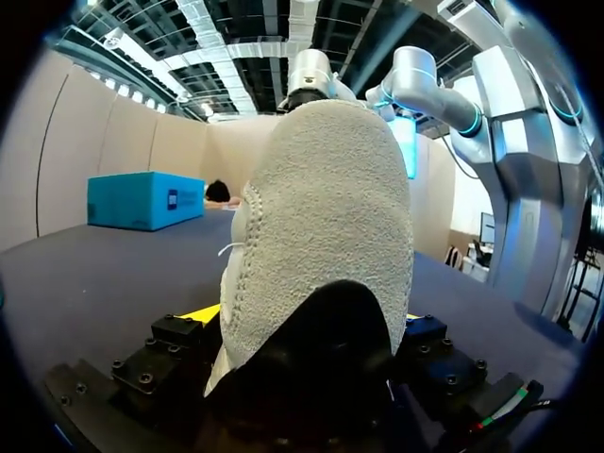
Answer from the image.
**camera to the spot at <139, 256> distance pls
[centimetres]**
around 22.3 cm

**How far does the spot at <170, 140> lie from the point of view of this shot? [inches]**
around 77.7 in

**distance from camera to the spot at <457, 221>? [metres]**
around 2.252 m

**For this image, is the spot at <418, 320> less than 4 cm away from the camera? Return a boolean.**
false

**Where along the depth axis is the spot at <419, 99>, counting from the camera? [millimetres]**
around 340 mm

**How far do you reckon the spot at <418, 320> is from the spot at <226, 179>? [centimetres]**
around 260.4 cm

